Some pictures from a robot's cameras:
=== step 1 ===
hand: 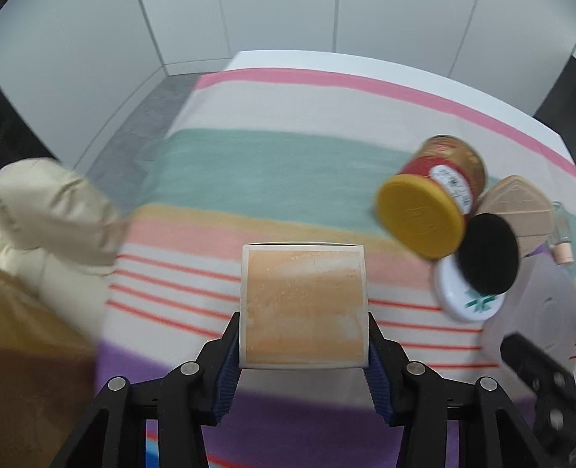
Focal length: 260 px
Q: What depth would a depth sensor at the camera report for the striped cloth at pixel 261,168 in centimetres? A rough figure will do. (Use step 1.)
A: 19 centimeters
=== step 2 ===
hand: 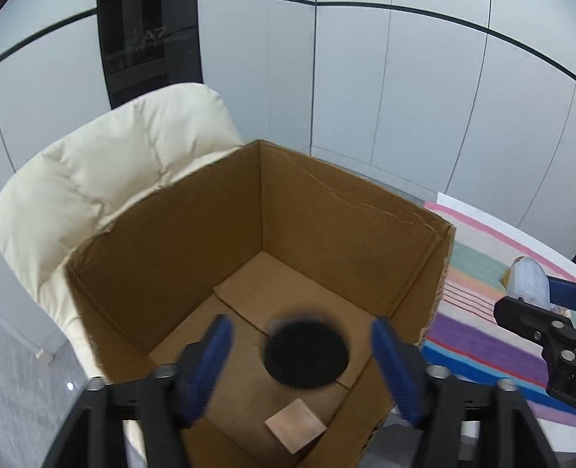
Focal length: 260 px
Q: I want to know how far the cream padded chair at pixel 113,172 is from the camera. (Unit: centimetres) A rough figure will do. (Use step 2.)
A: 36 centimeters
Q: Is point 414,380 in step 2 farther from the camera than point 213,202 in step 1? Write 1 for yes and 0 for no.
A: 0
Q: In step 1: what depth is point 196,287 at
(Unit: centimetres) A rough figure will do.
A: 15 centimeters
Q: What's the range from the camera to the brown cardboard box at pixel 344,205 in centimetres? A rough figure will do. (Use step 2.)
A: 31 centimeters
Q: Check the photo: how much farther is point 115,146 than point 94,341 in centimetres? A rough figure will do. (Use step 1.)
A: 73 centimeters
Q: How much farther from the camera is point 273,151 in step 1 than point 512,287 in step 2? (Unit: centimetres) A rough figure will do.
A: 8 centimeters
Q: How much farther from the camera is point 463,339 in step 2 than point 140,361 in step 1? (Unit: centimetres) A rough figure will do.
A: 16 centimeters
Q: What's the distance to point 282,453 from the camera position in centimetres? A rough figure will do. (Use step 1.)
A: 11 centimeters
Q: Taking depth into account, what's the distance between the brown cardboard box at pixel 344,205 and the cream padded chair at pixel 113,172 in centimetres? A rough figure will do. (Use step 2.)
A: 38 centimeters
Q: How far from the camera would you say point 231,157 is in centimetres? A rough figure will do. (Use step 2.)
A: 31 centimeters
